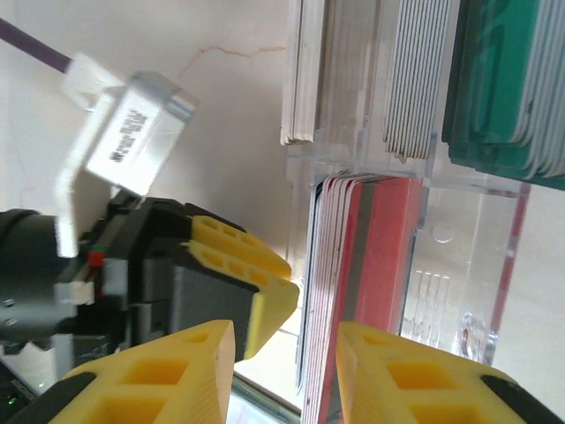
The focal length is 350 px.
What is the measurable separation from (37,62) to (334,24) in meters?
0.30

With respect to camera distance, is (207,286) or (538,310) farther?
(538,310)

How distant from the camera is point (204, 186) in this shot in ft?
0.80

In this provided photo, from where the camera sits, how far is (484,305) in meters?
0.17

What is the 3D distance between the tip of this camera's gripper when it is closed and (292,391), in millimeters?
170

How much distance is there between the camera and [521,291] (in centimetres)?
16.6

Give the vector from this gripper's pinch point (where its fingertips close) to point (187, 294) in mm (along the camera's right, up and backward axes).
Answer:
(-38, 1, -43)

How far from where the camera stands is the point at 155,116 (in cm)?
11.4

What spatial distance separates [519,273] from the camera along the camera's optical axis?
0.542 feet

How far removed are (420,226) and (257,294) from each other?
0.314 ft

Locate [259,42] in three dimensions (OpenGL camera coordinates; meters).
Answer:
(-0.013, 0.102, -0.208)

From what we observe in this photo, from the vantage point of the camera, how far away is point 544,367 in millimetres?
167

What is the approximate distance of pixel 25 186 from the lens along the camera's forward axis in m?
0.36

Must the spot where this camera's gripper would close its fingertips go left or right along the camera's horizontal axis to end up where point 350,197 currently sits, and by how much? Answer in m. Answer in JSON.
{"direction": "right", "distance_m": 0.023}

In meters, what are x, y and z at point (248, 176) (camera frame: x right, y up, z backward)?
(-0.021, 0.023, -0.227)

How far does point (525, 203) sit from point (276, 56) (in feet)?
0.50

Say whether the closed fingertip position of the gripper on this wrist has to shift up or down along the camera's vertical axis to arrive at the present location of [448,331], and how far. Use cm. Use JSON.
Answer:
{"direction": "down", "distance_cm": 3.0}

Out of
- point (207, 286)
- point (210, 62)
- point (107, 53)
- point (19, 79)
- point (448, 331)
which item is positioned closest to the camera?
point (207, 286)

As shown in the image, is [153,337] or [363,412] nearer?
[363,412]

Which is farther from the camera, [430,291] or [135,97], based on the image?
[430,291]

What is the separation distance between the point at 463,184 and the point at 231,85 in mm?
148

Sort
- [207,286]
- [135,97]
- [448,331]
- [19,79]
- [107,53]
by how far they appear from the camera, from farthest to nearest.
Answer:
[19,79], [107,53], [448,331], [207,286], [135,97]

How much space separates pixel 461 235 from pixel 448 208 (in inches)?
0.58

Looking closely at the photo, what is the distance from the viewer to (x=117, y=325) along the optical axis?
0.428 ft

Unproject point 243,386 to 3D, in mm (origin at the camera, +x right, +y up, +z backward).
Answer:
(-28, -129, -255)

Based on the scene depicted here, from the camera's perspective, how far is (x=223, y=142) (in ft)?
0.76
